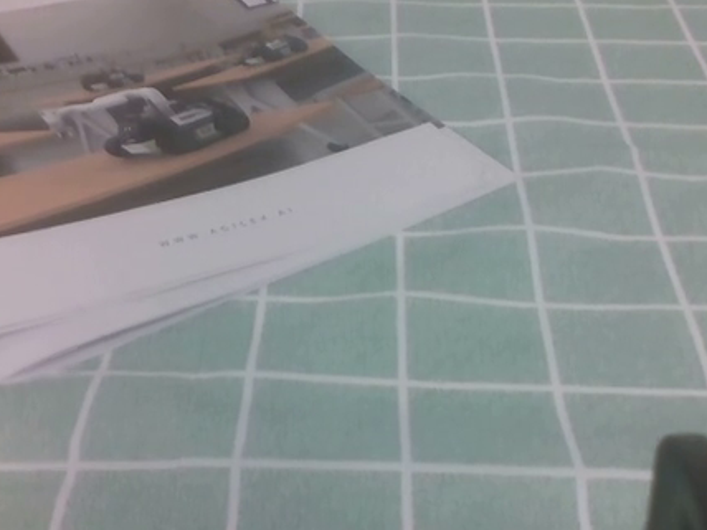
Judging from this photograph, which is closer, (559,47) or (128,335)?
(128,335)

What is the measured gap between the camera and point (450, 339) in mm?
321

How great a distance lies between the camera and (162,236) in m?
0.354

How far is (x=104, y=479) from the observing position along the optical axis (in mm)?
272

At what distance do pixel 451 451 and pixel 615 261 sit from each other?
4.37 inches

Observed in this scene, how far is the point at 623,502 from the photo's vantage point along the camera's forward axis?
269 mm

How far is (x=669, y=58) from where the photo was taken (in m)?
0.478

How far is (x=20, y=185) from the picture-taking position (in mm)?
376

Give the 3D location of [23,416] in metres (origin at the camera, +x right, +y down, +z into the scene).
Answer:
(-0.097, 0.045, 0.291)

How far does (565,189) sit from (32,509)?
231 millimetres

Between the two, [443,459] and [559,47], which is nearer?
[443,459]

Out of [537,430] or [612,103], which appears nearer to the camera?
[537,430]

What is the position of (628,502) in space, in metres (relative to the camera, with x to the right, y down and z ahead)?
(0.074, 0.064, 0.269)

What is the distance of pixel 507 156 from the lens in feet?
1.338

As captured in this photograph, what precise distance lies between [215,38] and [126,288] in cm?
18.2

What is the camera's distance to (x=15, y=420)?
0.289 metres

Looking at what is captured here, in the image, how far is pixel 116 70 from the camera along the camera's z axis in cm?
45.3

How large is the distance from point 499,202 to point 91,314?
15.8 cm

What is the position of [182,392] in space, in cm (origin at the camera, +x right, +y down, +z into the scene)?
(-5.2, 3.9, 30.1)

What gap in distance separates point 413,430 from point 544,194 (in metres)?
0.135

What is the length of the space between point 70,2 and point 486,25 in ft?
0.678

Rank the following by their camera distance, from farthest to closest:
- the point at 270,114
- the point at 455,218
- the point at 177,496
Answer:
the point at 270,114 > the point at 455,218 > the point at 177,496

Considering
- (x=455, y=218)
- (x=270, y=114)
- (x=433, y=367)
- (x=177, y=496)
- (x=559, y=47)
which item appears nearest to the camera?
(x=177, y=496)
